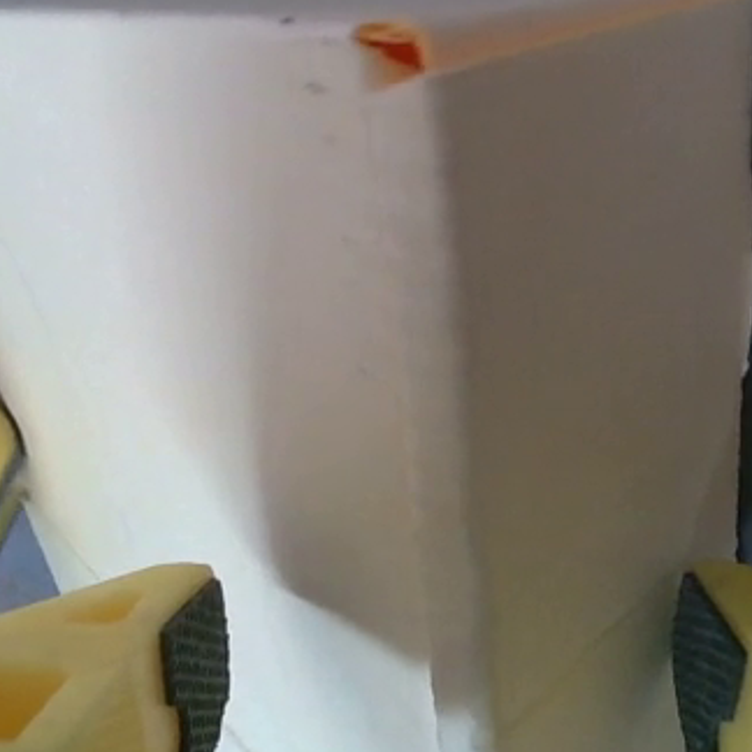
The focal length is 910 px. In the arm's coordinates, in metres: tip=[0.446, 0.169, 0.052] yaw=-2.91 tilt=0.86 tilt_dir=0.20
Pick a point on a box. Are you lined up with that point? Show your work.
Box: pixel (228, 244)
Spot straight below the gripper: (447, 602)
Gap right in the image ≈ -0.014 m
Gap up in the image ≈ 0.039 m
Image right, in the arm's axes = (cos(yaw), sin(yaw)) = (cos(-2.91), sin(-2.91)) = (-0.973, -0.230)
Image up, in the arm's axes = (-sin(yaw), cos(yaw)) = (0.230, -0.973)
Move = gap right * image right + gap up * image up = -0.014 * (-0.973, -0.230) + 0.039 * (0.230, -0.973) = (0.023, -0.035) m
New position = tip + move = (0.446, 0.169) + (0.023, -0.035) = (0.469, 0.134) m
Distance to move = sqrt(0.023^2 + (-0.035)^2) = 0.042 m
Lined up (within 0.02 m)? 0.042 >= 0.02, so no
